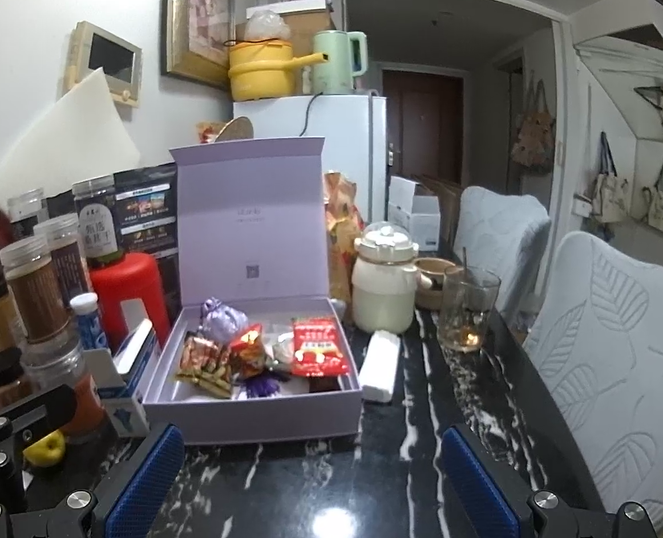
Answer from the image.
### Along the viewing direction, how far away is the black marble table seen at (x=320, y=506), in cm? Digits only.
25.2

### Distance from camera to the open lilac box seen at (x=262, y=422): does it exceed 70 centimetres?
No

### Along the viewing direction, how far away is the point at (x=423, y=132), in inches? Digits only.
146.9

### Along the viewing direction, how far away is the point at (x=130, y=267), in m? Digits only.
0.392

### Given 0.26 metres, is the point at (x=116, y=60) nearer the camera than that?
No

